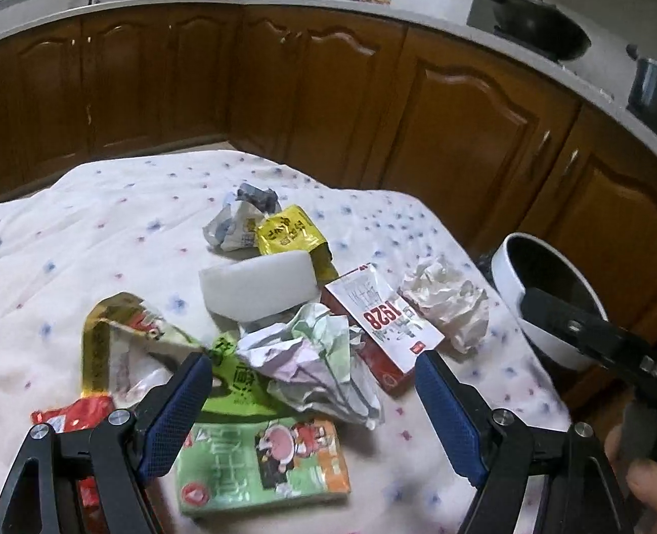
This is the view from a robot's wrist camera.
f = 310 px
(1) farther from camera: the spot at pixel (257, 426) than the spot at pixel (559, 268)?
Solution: No.
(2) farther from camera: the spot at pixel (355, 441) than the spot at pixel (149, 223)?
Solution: No.
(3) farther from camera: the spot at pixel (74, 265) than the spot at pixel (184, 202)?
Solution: No.
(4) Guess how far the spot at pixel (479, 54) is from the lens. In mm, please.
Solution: Approx. 514 mm.
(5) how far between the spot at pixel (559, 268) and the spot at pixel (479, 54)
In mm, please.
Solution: Approx. 488 mm.
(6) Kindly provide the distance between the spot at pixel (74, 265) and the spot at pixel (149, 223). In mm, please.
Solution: Approx. 86 mm.
